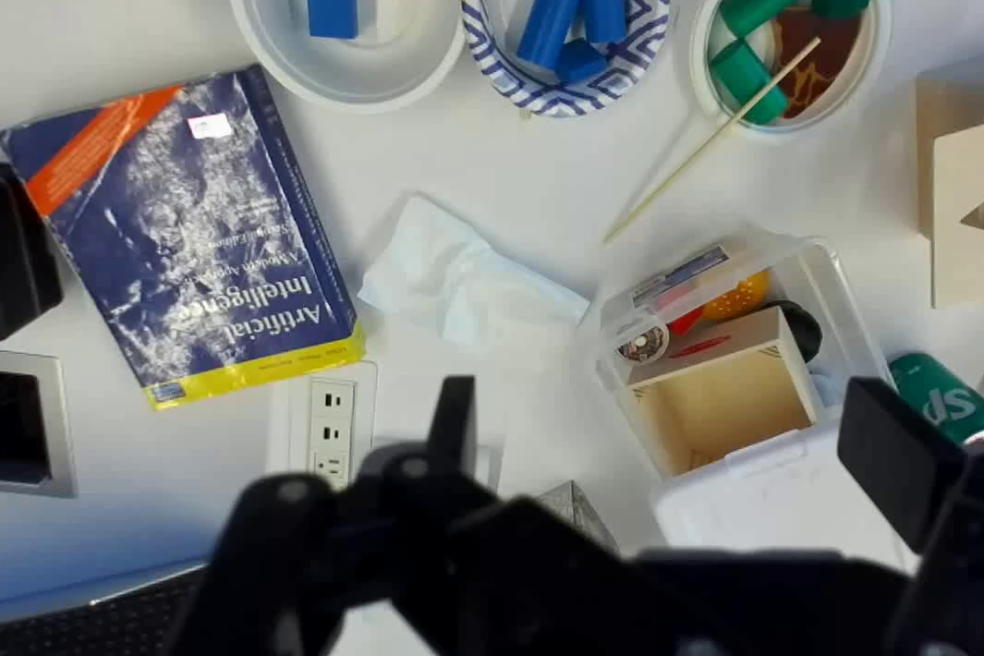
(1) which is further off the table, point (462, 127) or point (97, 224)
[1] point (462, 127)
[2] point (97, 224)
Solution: 2
